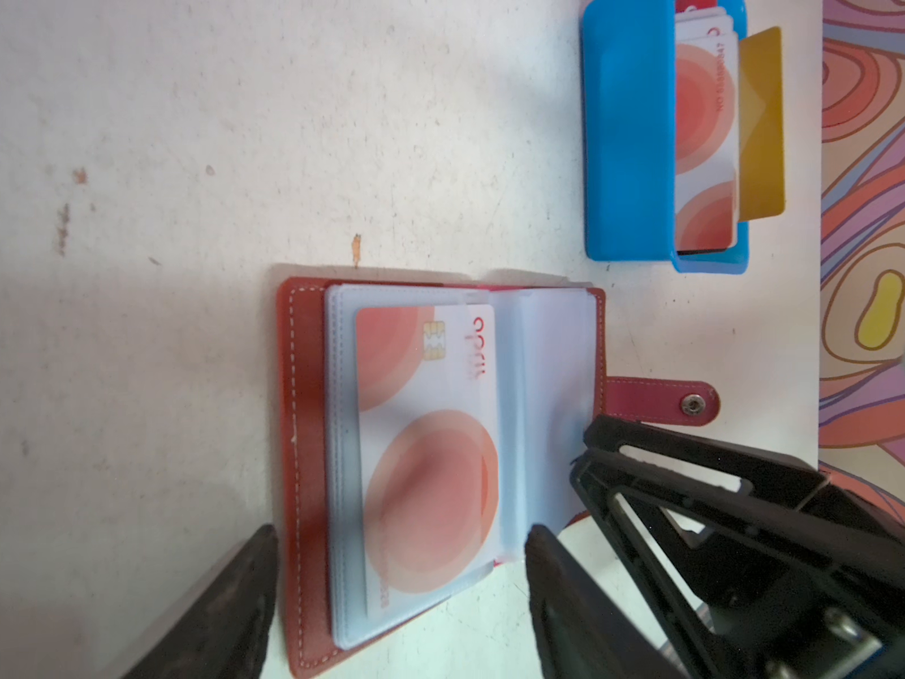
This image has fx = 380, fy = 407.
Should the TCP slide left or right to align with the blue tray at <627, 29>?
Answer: Right
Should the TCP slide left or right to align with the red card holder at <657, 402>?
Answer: Right
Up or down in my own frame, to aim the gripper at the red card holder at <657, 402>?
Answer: Down
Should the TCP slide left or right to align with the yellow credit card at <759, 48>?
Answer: Right
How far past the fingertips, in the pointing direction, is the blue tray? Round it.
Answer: 0.13 m
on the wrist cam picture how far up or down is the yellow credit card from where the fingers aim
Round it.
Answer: Up 0.12 m
